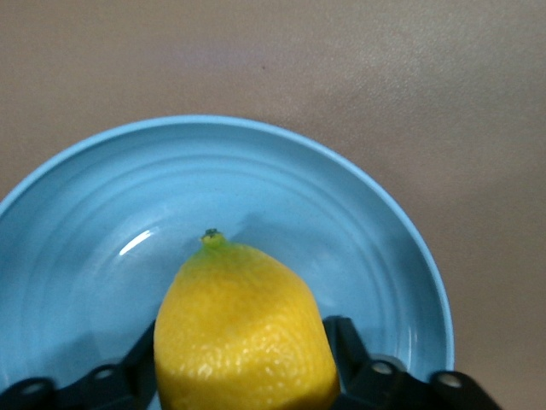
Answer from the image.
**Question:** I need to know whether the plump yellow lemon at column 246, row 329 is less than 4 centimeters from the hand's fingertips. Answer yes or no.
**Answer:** no

